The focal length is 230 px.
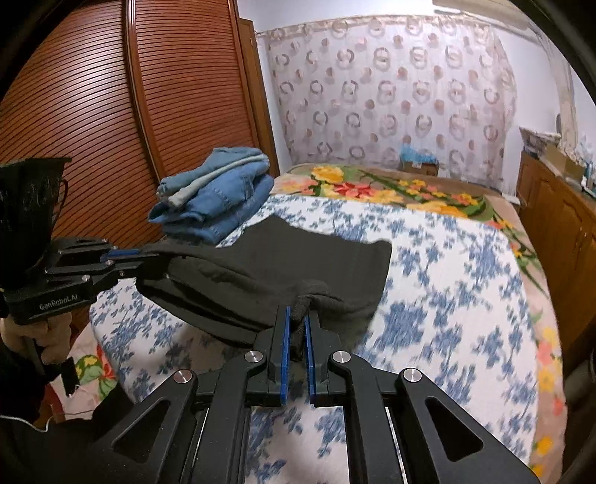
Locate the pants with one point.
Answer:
(283, 268)

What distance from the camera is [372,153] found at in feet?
6.041

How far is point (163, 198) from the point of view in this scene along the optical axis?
390 mm

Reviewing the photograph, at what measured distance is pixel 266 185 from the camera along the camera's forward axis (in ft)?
1.650

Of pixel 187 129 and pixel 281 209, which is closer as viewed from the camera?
pixel 281 209

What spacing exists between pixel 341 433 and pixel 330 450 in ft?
0.058

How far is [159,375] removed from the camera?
20.5 cm

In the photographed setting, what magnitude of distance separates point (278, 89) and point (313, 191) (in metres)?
1.445

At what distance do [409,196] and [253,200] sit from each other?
0.877 m

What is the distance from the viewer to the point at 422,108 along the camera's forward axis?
1386mm

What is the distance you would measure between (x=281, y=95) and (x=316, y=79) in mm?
397

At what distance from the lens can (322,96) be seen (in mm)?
1704

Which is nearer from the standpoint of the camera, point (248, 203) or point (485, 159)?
point (248, 203)

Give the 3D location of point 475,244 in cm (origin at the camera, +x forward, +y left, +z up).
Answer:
(29.9, -29.4, 1.8)

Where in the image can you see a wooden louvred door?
[112, 93]

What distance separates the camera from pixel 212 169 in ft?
1.315

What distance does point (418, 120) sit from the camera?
146.4 cm

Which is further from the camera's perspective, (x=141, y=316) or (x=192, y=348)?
(x=141, y=316)

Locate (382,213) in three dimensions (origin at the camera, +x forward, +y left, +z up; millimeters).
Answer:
(406, -160, 78)
